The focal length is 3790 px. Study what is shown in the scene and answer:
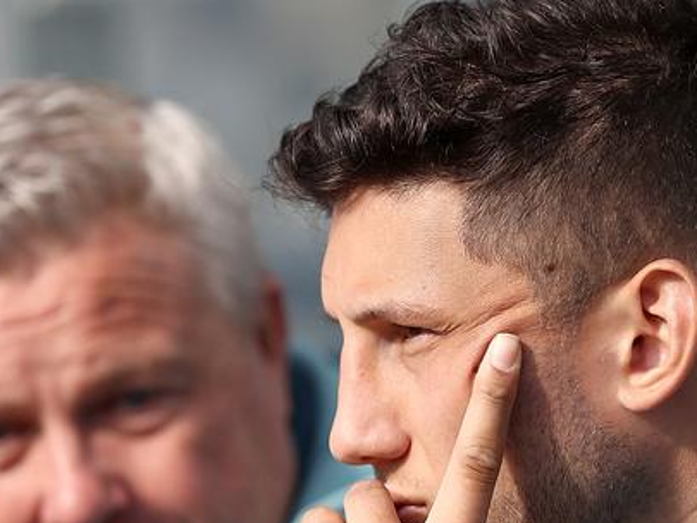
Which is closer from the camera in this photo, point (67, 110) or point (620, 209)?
point (620, 209)

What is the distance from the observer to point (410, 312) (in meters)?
4.16

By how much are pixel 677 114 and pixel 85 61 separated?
8.95 m

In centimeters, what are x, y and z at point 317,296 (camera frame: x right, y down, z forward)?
(-8, 9, 973)

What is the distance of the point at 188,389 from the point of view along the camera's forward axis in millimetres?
6396

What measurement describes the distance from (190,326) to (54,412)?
1.26 ft

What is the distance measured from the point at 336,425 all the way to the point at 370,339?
11 cm

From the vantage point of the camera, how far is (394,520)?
14.2ft

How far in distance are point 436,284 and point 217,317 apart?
238cm

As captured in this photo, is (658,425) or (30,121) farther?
(30,121)

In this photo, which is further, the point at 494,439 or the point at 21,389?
the point at 21,389

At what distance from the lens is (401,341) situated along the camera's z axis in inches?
168

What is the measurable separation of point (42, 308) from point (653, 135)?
2.20 m

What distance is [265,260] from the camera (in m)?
6.94

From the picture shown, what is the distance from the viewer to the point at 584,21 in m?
4.27

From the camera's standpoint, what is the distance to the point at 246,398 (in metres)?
6.50

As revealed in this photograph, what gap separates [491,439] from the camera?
407cm

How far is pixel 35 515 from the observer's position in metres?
6.22

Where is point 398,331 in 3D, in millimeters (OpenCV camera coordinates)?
(56, 78, 4265)

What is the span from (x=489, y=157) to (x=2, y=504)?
2281mm

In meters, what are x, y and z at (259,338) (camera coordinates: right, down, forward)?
(-0.16, 0.13, 6.68)
